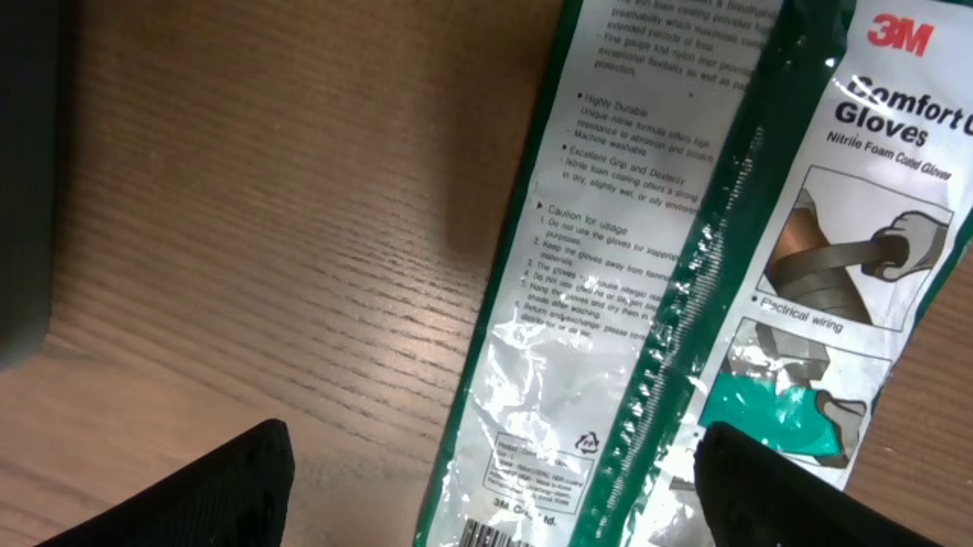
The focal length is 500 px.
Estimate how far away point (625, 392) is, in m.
0.164
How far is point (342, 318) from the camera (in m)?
0.176
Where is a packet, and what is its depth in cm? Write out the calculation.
Position in the image: (718, 280)
Edges: (505, 224), (908, 337)
Span in pixels = sqrt((908 - 505)**2 + (337 - 224)**2) = 419 px
True span ~ 13.5 cm
Depth = focal length * true span / span in pixels = 500 * 13.5 / 419 = 16.1 cm
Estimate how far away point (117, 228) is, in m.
0.175
